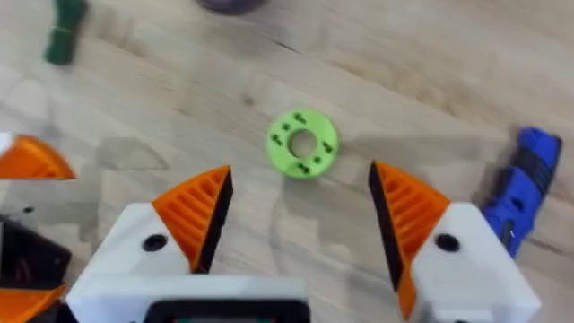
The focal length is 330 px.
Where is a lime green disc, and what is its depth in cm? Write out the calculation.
Location: (300, 167)
Opposite edges: (266, 144), (338, 144)
Apparent size = 338 - 266 = 72 px
Real size ~ 8.9 cm
Distance from the camera = focal length * real size / apparent size = 330 * 8.9 / 72 = 40.8 cm
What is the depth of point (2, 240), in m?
0.445
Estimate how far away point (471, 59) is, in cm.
40.1
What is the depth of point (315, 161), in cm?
40.8
